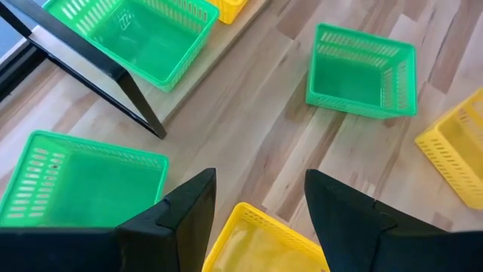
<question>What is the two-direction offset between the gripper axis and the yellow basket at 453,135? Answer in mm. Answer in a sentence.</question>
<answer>To line the gripper up with the yellow basket at 453,135 in its own frame, it should move 327 millimeters to the right and 73 millimeters down.</answer>
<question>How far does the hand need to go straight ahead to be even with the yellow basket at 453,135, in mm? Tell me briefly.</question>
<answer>270 millimeters or so.</answer>
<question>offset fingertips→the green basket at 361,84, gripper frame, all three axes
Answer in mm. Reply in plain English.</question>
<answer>Estimate: 178 millimeters to the right, 4 millimeters up and 300 millimeters forward.</answer>
